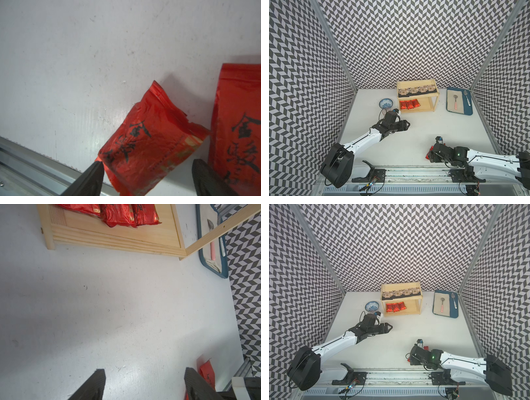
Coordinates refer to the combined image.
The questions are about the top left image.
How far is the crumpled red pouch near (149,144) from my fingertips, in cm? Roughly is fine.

3 centimetres

